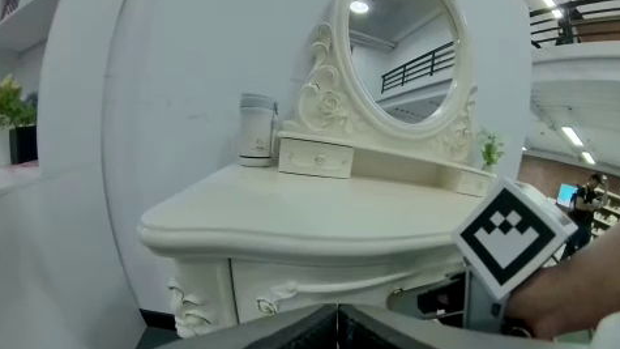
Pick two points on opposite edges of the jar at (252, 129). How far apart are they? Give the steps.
Actual size ≈ 8.8 cm
Edges: (240, 129), (276, 130)
Apparent size = √((276 − 240)² + (130 − 129)²) = 36 px
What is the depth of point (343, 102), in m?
0.519
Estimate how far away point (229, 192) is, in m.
0.252
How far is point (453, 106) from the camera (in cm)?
60.5
